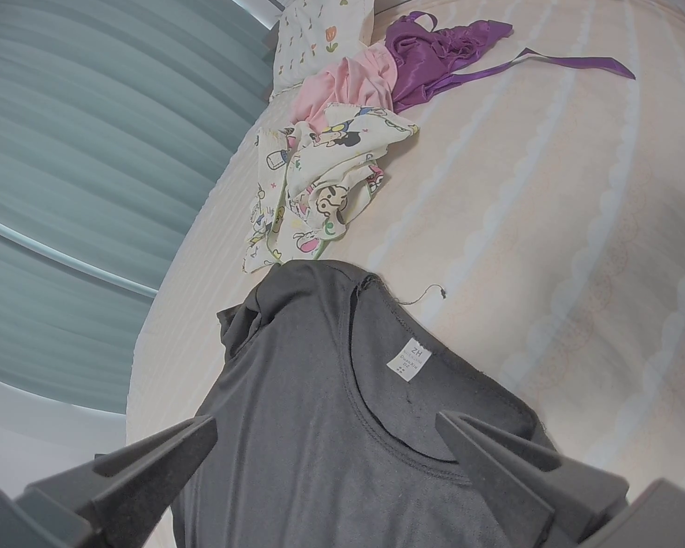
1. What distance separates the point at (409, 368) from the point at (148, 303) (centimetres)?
186.7 centimetres
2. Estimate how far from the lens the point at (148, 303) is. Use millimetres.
1381 millimetres
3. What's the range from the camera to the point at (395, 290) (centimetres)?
21.2 centimetres
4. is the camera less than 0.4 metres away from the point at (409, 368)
Yes
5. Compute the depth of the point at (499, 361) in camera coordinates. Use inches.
5.4 inches
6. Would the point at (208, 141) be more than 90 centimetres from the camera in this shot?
Yes
